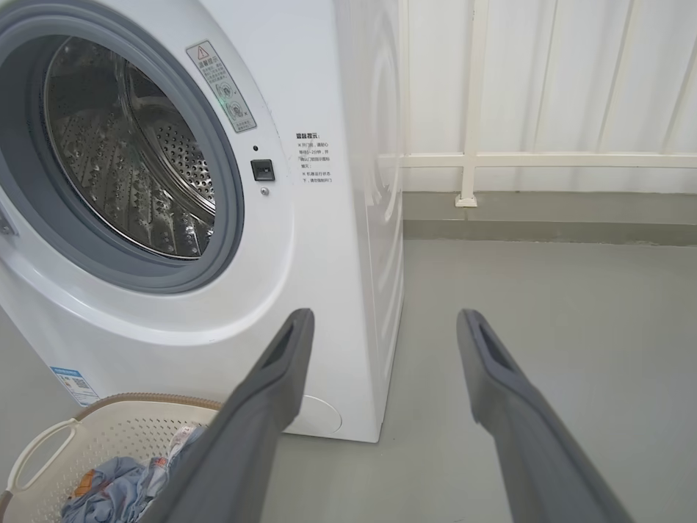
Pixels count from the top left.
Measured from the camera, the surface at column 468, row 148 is 104.3 centimeters away.
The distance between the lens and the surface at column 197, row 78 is 32.8 centimeters.
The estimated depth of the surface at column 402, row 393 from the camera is 64.7 centimeters.
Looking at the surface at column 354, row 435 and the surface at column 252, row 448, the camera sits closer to the surface at column 252, row 448.
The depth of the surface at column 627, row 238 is 98.9 centimeters.
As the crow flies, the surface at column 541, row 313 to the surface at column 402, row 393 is 38.2 centimeters.
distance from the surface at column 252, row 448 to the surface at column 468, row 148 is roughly 110.7 centimeters
